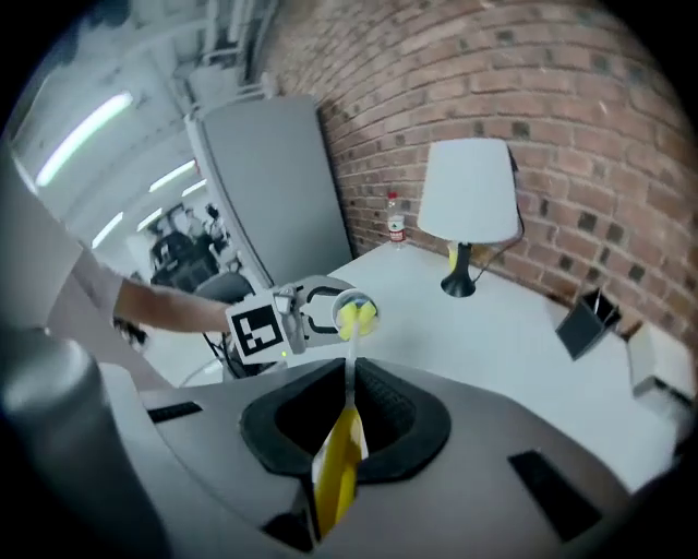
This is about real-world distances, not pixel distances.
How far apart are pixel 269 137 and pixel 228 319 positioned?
780 mm

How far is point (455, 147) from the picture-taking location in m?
0.197

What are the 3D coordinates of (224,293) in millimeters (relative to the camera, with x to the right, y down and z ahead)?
(-824, 101, 904)

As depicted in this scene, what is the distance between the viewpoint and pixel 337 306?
0.251 metres

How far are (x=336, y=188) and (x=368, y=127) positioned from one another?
43.6 cm

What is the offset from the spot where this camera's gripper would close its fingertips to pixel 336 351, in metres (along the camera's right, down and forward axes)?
(-0.029, 0.120, 0.261)

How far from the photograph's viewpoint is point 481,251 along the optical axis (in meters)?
0.435

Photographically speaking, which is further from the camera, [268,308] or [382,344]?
[382,344]

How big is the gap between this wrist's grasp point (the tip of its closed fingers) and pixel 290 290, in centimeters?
15.1

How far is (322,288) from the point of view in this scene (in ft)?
0.854

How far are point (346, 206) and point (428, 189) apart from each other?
72.1cm

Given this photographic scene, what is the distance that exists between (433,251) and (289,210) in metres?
0.664

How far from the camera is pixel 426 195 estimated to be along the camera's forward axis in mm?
294

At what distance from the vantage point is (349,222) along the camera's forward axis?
0.998 m

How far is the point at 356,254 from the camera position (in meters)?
1.151

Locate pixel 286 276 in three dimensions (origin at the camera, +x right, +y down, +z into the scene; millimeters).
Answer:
(-351, -4, 844)

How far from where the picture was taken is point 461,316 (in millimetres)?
351

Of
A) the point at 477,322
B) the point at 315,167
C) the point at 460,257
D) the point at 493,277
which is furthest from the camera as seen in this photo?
the point at 315,167

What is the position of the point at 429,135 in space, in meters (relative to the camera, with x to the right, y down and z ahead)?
(0.227, -0.417, 0.369)

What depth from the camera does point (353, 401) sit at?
3.90 inches

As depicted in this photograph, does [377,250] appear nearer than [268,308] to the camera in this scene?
No

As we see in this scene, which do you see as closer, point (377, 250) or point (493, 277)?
point (493, 277)

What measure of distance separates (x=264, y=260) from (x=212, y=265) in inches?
68.51

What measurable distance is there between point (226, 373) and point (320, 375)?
3.381 ft

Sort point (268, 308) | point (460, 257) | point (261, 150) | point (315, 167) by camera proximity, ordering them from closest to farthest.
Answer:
point (268, 308) < point (460, 257) < point (261, 150) < point (315, 167)

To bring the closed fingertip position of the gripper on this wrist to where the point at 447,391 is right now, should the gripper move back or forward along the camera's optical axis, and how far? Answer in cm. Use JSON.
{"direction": "back", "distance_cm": 4.9}

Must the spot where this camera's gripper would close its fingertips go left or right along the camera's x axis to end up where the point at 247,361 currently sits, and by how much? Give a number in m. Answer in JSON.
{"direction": "left", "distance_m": 0.116}
